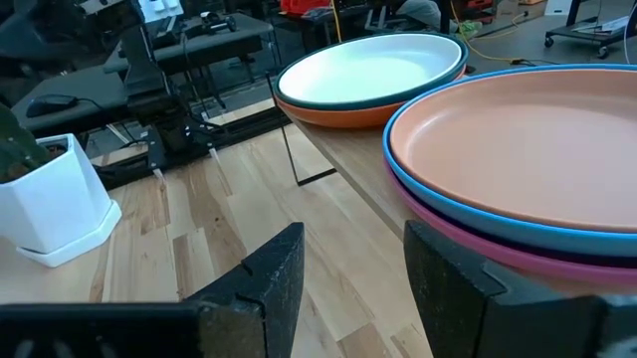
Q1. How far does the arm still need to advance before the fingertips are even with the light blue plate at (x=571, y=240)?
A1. about 0.7 cm

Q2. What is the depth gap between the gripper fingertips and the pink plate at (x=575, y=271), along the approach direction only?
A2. about 0.9 cm

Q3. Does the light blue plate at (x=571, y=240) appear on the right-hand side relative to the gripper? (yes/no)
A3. yes

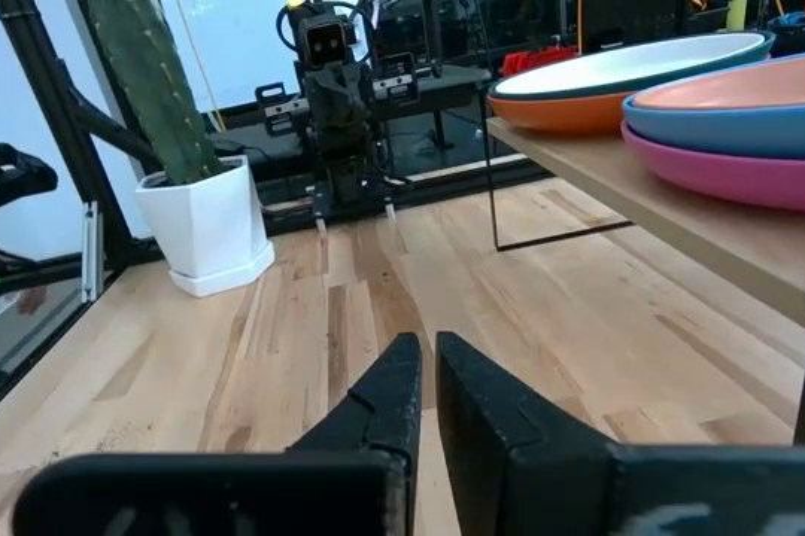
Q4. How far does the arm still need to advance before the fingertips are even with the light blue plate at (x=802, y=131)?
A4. about 6.4 cm

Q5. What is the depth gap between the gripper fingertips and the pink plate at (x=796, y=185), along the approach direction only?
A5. about 6.6 cm

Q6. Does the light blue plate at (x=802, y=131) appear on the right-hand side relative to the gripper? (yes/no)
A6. yes

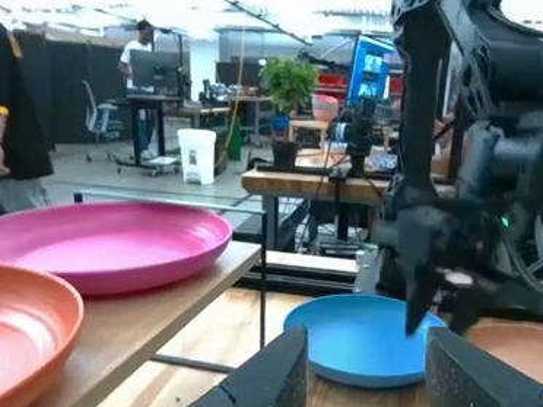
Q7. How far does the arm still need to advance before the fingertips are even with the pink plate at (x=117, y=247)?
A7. about 28.2 cm

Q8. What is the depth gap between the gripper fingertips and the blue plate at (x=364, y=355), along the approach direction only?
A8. about 38.5 cm

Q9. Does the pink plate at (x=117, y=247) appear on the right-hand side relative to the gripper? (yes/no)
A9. no

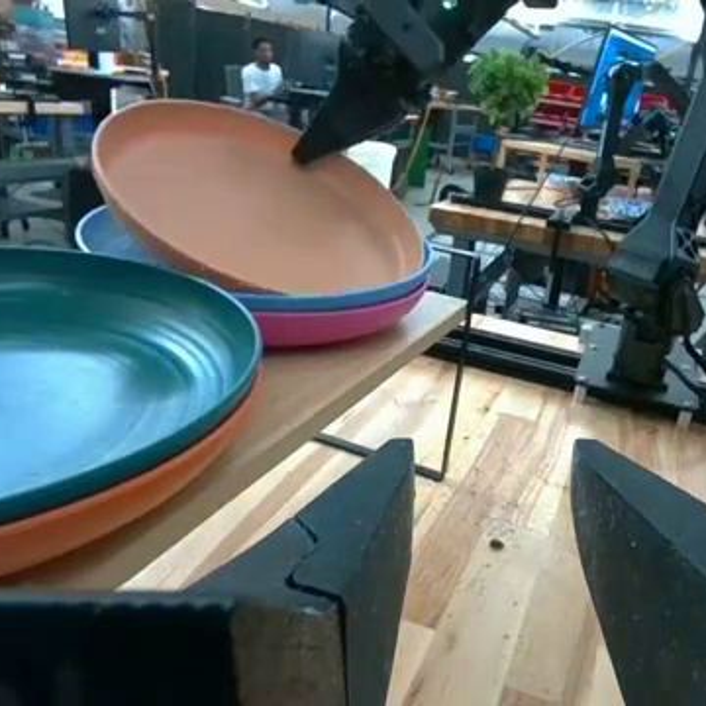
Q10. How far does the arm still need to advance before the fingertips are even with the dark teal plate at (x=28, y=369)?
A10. about 12.6 cm

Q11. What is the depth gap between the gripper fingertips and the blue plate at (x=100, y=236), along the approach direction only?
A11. about 24.8 cm

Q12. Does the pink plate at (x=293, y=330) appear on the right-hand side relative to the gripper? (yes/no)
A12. no

